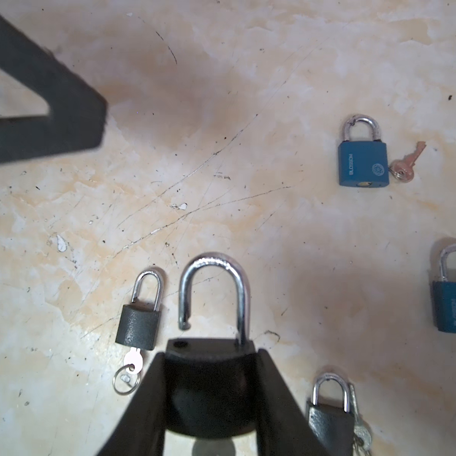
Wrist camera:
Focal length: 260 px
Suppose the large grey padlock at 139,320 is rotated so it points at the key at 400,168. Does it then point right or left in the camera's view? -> right
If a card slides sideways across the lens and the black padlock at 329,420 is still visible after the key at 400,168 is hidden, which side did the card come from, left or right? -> right
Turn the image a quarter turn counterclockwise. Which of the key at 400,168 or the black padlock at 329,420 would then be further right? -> the black padlock
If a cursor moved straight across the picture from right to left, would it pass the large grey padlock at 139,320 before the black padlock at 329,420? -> no
